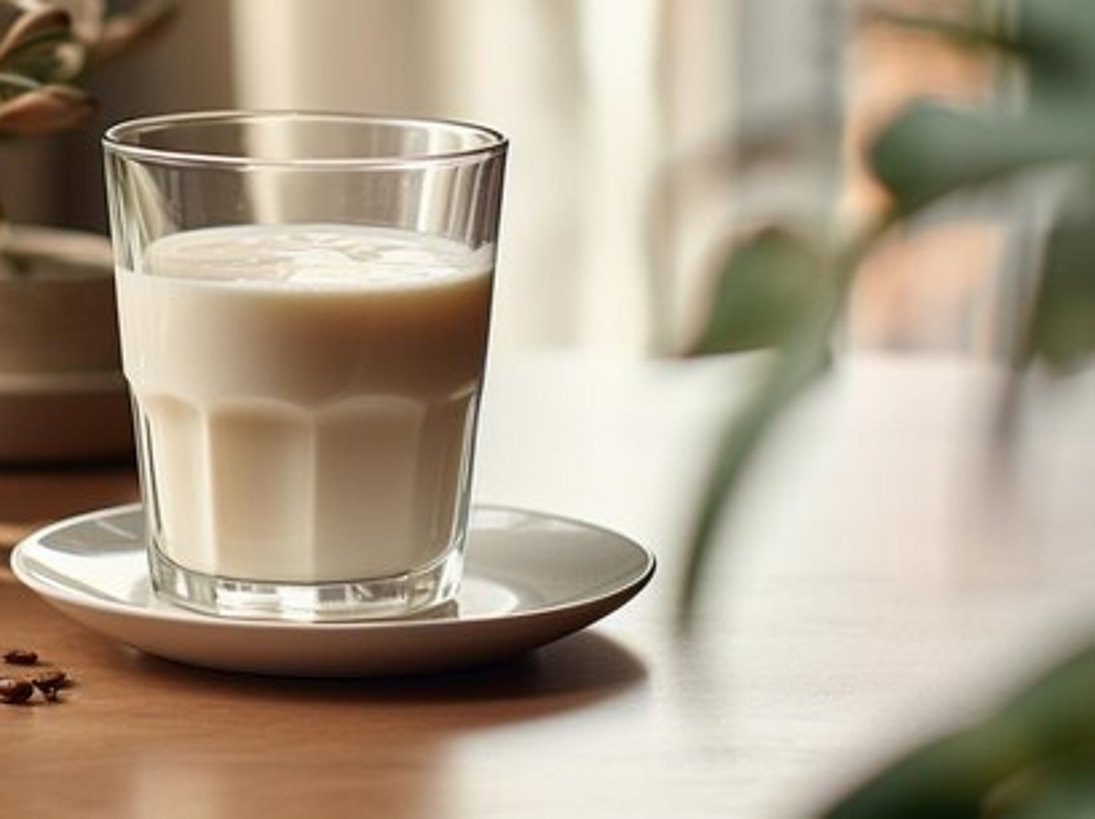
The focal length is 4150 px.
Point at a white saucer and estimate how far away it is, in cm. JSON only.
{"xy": [480, 627], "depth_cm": 93.8}
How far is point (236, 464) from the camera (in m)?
0.966
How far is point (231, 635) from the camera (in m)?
0.939
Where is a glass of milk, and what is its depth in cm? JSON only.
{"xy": [303, 354], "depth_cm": 95.6}
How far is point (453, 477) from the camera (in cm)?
98.5
